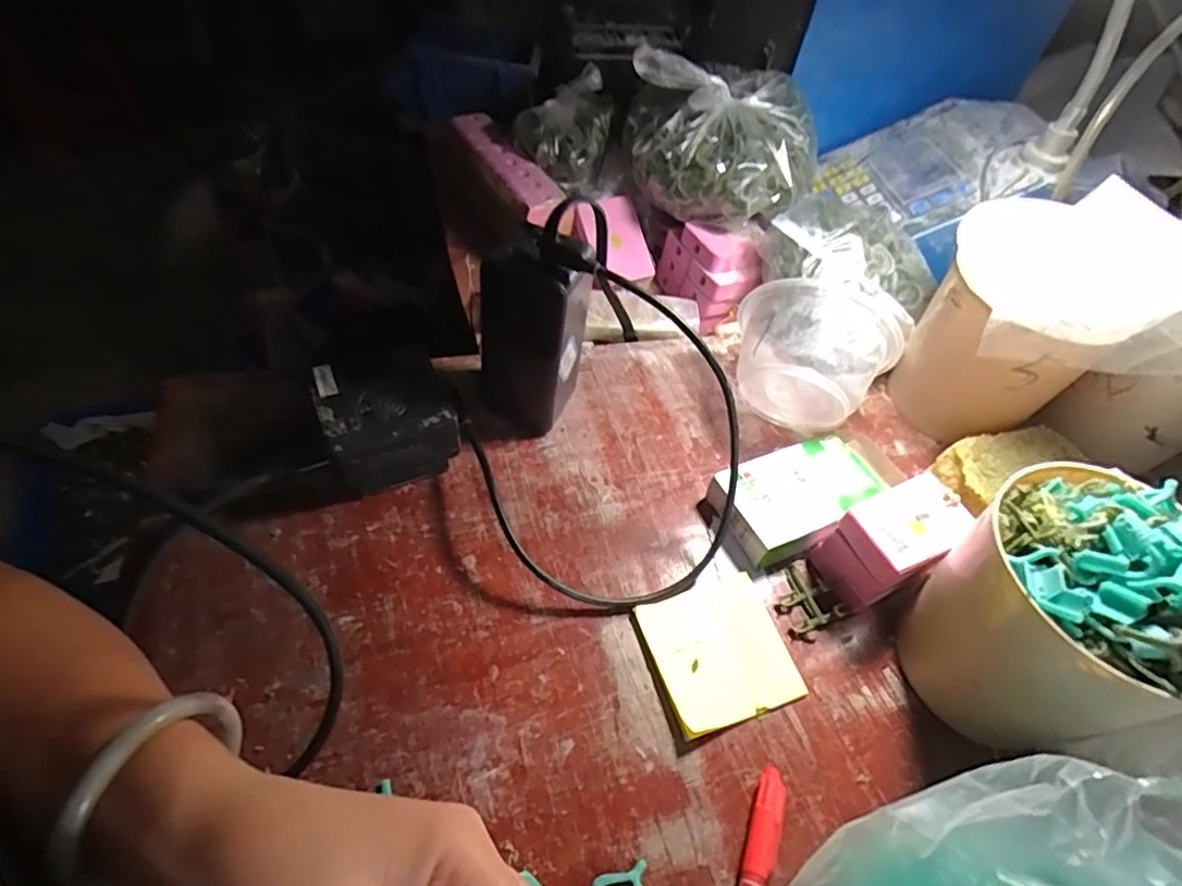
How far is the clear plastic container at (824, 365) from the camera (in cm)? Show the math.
Endpoints: (738, 323), (913, 323)
Actual size: about 12.7 cm
Size in the image = 913 - 738 = 175 px
Focal length: about 620 px
Depth = focal length * actual size / size in the image = 620 * 12.7 / 175 = 45.0 cm
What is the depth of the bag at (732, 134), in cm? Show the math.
Endpoints: (623, 134), (815, 134)
Actual size: about 15.8 cm
Size in the image = 815 - 623 = 192 px
Depth = focal length * actual size / size in the image = 620 * 15.8 / 192 = 51.0 cm
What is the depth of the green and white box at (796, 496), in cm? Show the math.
Endpoints: (729, 537), (864, 457)
Actual size: about 10.3 cm
Size in the image = sqrt((864 - 729)^2 + (537 - 457)^2) = 157 px
Depth = focal length * actual size / size in the image = 620 * 10.3 / 157 = 40.7 cm
